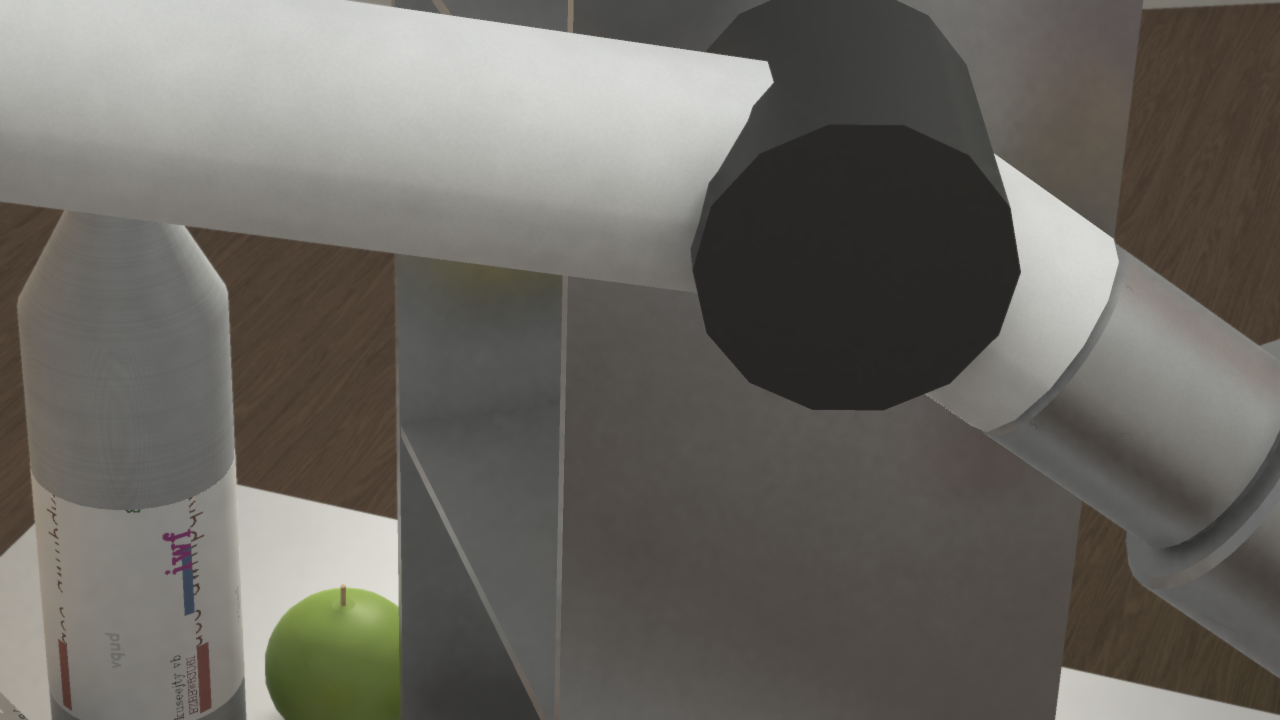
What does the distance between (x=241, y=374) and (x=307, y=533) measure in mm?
1713

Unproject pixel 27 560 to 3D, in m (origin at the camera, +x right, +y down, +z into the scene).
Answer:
(-0.310, 0.101, 1.480)

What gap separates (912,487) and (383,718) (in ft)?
1.349

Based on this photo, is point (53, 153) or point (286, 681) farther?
point (286, 681)

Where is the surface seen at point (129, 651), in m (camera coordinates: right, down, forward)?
(-0.222, 0.127, 1.271)

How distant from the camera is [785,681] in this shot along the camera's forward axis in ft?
3.339

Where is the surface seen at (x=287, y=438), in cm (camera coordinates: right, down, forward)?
(-37.2, 8.3, 308.4)

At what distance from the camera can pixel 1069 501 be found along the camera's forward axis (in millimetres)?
1019

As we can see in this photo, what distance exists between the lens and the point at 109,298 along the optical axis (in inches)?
47.13

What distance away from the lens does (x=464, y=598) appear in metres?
1.235

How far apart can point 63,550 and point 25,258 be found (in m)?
2.228

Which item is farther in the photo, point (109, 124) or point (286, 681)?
point (286, 681)

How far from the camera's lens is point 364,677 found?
131.5 cm

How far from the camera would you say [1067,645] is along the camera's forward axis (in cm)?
279.3

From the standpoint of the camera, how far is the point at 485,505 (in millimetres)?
1132

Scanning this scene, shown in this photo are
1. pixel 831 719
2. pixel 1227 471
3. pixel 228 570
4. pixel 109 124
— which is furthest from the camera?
pixel 228 570

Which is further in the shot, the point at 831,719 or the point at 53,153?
the point at 831,719

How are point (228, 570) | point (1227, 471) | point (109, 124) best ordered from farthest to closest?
point (228, 570)
point (1227, 471)
point (109, 124)

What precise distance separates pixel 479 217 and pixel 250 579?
74.8cm

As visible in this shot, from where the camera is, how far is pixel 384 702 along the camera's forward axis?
1323 millimetres

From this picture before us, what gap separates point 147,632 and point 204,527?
0.054 meters

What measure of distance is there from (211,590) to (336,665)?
7.2 cm

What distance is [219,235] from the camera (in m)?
3.490
